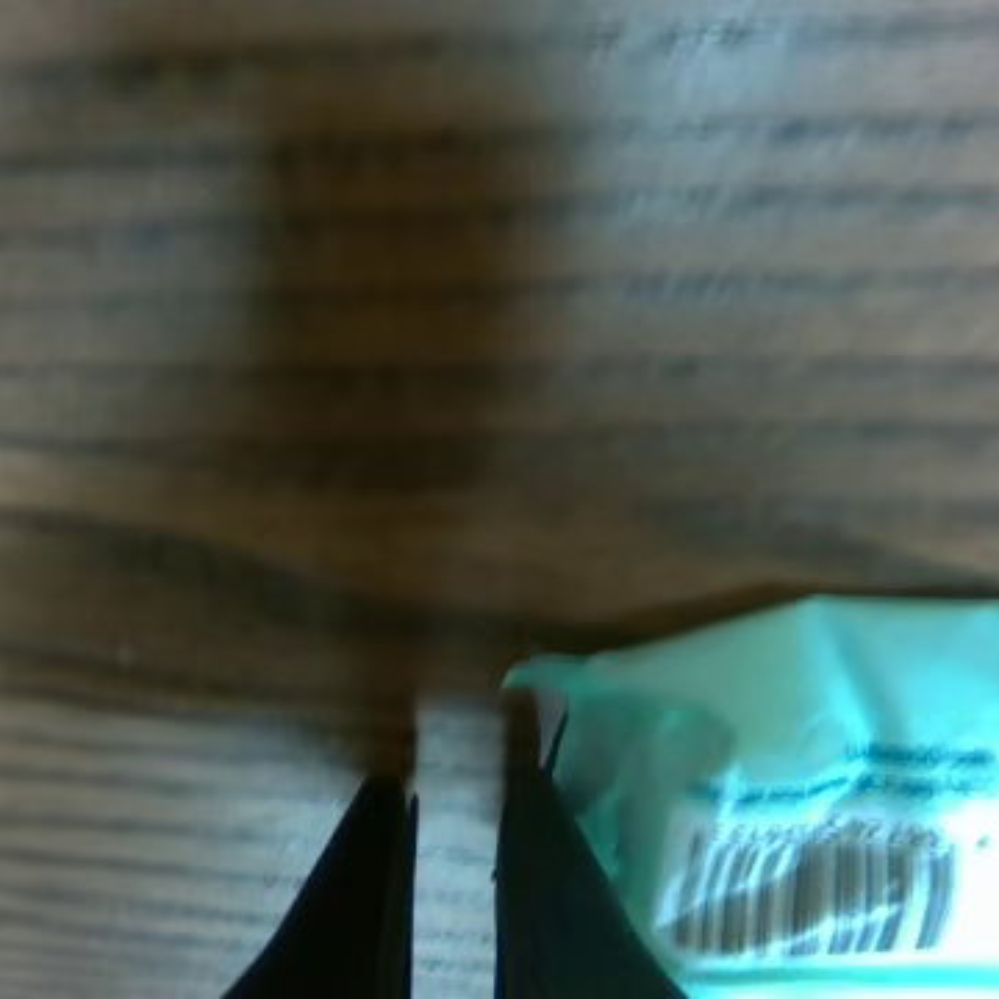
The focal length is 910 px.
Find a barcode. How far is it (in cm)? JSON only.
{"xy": [814, 889], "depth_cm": 9.9}
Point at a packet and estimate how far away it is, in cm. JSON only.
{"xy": [980, 800], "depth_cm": 9.4}
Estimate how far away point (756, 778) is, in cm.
9.4
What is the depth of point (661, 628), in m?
0.092
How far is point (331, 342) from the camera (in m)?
0.082
